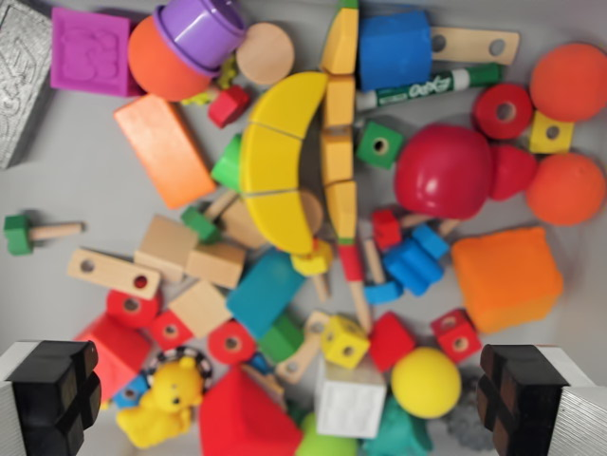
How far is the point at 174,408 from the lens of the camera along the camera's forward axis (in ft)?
1.444

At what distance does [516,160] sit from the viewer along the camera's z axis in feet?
1.251

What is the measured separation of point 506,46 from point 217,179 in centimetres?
25.4

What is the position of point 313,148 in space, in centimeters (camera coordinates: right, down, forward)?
(1.4, -6.0, 42.0)

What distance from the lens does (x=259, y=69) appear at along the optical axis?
0.360m

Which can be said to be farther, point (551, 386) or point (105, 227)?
point (105, 227)

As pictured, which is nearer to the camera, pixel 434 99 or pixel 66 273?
pixel 434 99

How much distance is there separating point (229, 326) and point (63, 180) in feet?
0.625

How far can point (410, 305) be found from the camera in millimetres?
458

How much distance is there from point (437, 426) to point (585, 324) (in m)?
0.170

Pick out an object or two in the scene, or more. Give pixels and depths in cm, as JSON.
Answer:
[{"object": "green marker", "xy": [436, 87], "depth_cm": 38.6}, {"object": "red pyramid", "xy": [243, 418], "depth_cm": 41.1}, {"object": "white cube", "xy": [350, 405], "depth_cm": 42.4}, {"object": "yellow ball", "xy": [426, 382], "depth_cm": 41.2}, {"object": "red block", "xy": [116, 350], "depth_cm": 41.9}, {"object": "magenta cube", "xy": [90, 49], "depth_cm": 35.2}]

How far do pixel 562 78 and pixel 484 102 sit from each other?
2.28 inches

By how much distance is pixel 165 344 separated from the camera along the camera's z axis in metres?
0.459

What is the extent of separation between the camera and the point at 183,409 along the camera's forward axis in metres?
0.461

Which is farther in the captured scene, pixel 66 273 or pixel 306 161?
pixel 66 273

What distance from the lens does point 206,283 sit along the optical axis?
42.9 cm

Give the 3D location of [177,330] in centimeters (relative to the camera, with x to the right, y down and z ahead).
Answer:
(-11.0, 10.2, 45.6)

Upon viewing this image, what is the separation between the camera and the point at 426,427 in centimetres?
46.4
